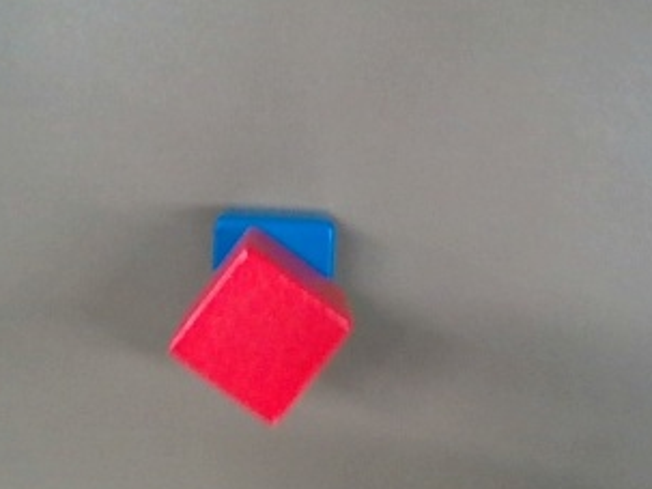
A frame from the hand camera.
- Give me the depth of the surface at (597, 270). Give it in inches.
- 15.7 in
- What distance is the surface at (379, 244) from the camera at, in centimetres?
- 39.2 cm
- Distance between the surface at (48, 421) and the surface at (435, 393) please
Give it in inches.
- 7.4 in
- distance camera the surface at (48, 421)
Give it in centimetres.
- 39.9 cm
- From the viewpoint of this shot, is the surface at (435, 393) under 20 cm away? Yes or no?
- no
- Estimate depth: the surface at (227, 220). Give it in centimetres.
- 35.1 cm
